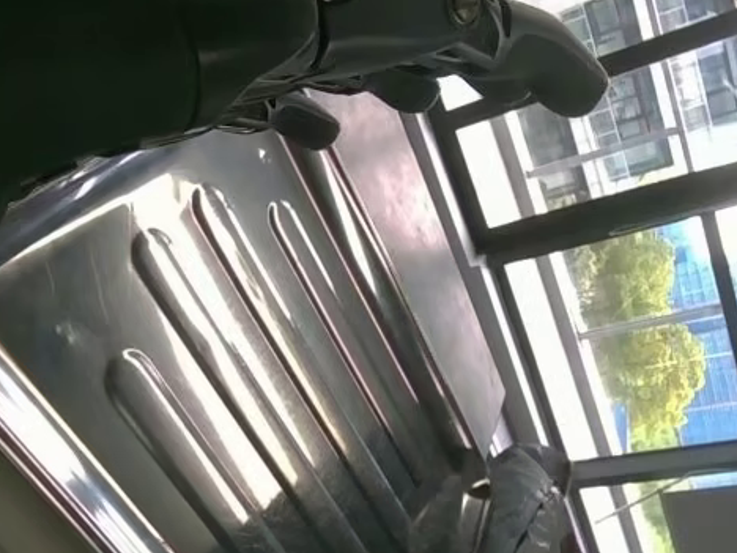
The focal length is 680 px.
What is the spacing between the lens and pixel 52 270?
0.686 feet

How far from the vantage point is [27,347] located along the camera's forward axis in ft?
0.638

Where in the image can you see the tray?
(205,348)

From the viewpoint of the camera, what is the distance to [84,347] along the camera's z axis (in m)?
0.213

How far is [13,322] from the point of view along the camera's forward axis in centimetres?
19.2

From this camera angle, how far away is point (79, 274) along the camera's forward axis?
21.8 centimetres
